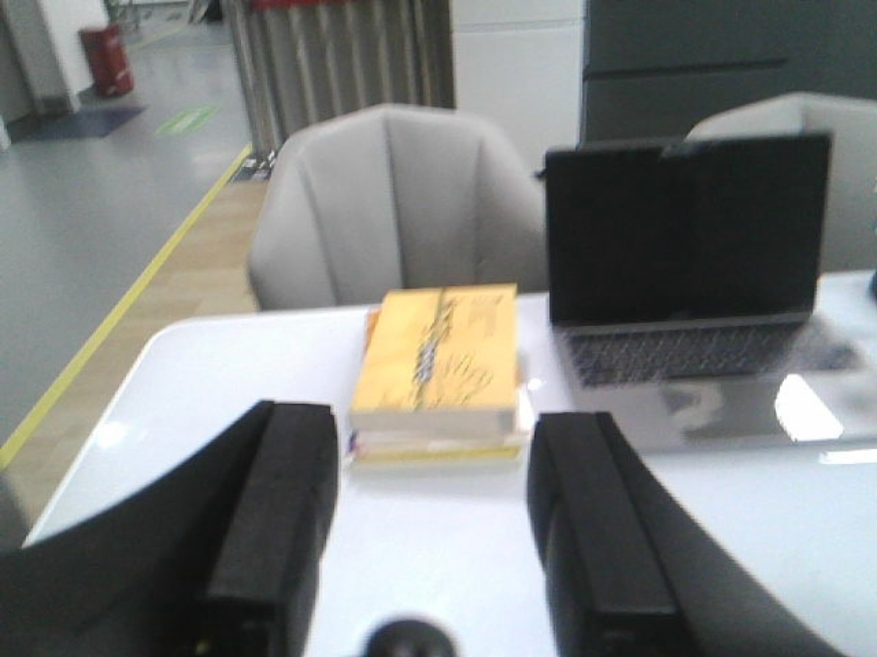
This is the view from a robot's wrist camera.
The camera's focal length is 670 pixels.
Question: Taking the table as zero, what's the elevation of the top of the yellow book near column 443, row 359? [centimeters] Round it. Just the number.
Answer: 7

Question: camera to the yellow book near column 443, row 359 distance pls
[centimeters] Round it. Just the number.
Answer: 63

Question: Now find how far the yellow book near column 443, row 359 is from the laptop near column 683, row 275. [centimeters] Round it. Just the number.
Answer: 30

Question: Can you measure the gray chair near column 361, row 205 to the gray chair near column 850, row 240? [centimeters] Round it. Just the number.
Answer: 74

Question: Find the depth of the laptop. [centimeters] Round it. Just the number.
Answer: 75

